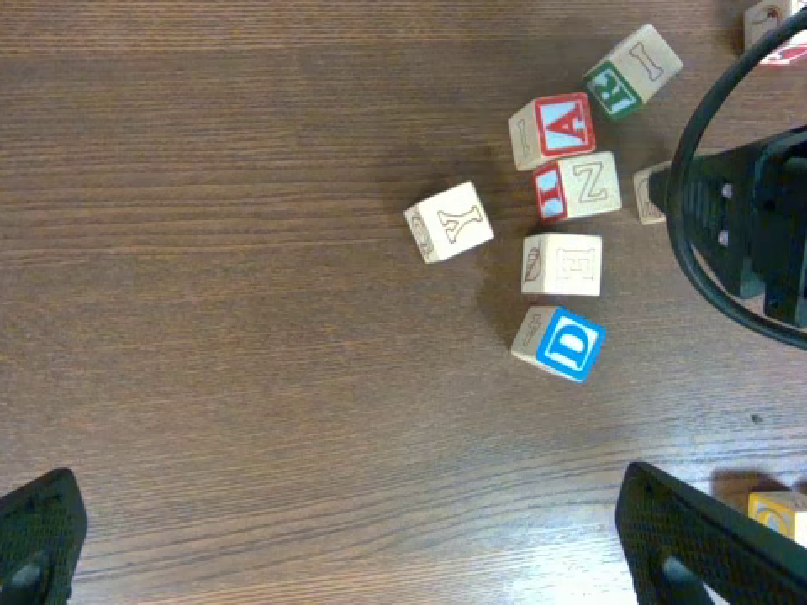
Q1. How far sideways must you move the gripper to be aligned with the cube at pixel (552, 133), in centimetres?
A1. Right: 9.9 centimetres

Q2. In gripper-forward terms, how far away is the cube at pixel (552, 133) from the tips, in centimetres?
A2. 21.1 centimetres

